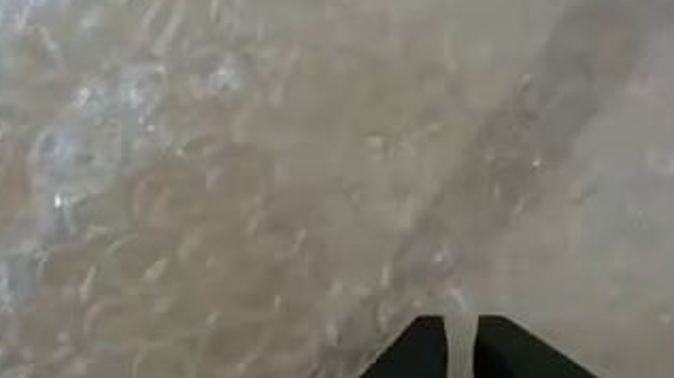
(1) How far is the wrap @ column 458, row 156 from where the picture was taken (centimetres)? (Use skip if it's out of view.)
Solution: From where the picture was taken, the wrap @ column 458, row 156 is about 11.8 centimeters away.
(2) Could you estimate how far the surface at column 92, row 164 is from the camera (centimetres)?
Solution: The distance between the lens and the surface at column 92, row 164 is 11.5 centimeters.
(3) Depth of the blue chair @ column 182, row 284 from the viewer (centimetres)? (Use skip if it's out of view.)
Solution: skip
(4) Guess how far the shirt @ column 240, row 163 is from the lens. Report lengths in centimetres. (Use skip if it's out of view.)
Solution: skip
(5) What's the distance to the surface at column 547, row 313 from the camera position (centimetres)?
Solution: Relative to the camera, the surface at column 547, row 313 sits at a depth of 11.5 centimeters.
